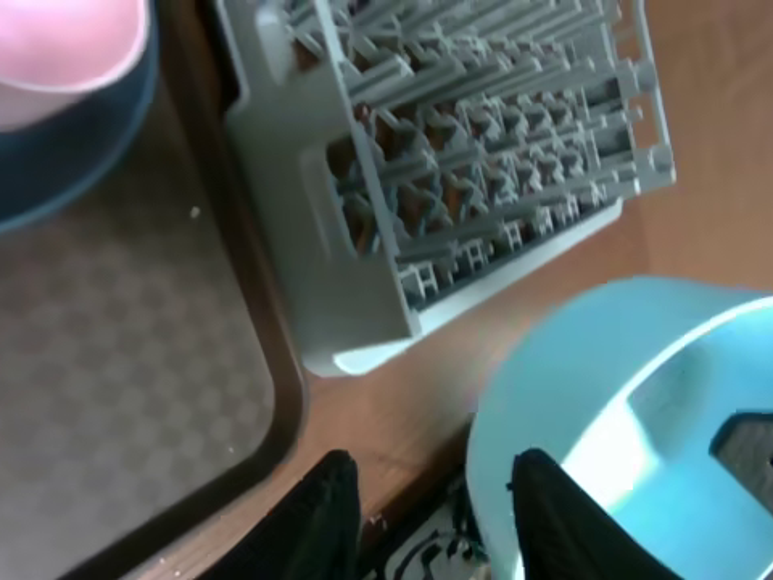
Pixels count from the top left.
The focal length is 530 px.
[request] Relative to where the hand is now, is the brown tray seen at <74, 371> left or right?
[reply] Left.
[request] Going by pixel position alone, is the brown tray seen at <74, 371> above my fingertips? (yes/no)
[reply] Yes.
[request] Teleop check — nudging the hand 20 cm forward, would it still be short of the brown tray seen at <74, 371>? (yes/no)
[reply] No.
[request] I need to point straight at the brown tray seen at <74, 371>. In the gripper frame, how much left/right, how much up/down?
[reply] Left by 16.3 cm, then down by 6.6 cm.
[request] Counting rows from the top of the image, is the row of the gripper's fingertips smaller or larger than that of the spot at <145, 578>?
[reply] Smaller.
